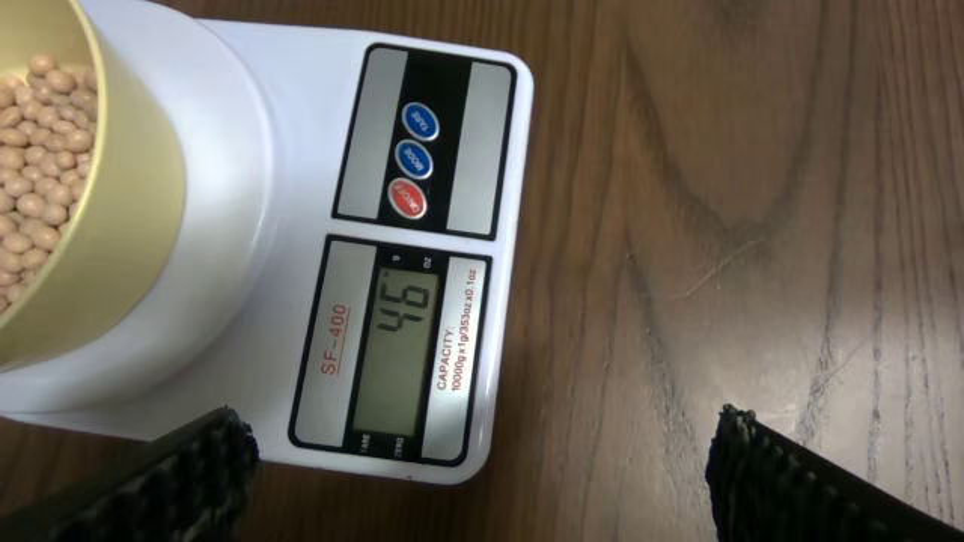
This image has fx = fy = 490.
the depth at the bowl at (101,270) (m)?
About 0.12 meters.
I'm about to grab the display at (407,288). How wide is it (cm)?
About 2 centimeters.
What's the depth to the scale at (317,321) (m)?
About 0.16 meters.
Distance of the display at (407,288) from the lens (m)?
About 0.16 meters.
